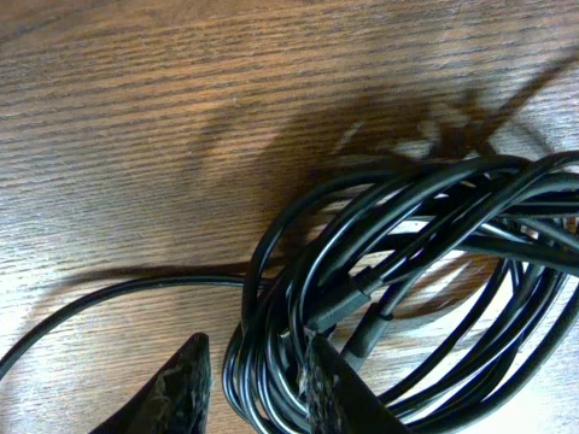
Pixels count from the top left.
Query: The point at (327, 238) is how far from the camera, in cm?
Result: 8.9
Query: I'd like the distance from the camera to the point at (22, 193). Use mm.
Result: 96
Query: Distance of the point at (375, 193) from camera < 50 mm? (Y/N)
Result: N
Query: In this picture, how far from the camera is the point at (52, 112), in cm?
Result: 8.8
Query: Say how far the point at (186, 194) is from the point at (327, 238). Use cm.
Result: 4.0
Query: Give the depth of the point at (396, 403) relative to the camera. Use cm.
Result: 14.3
